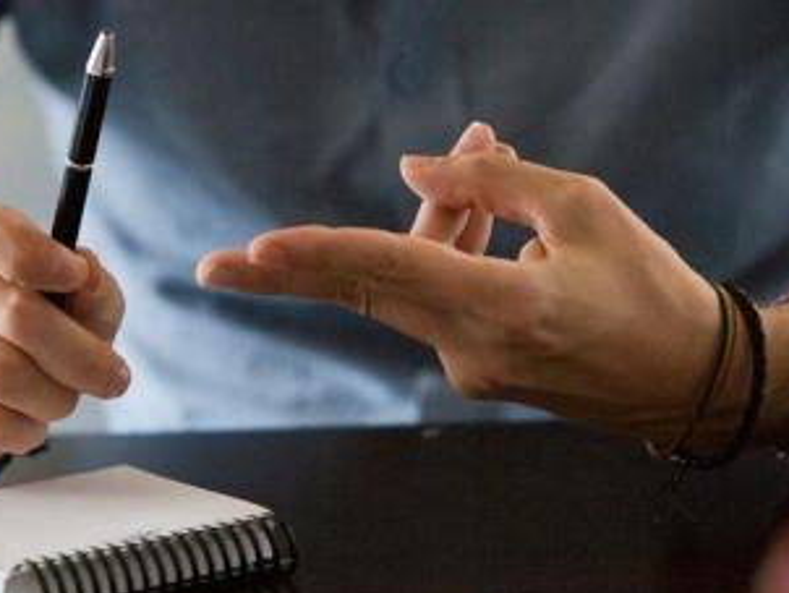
Prompt: Tell me how far into the scene the black pen at (74, 181) sits, measured from the camera.
Response: 78.3 cm

Prompt: Range to the black braided bracelet at (751, 395)?
Response: 86.4 cm

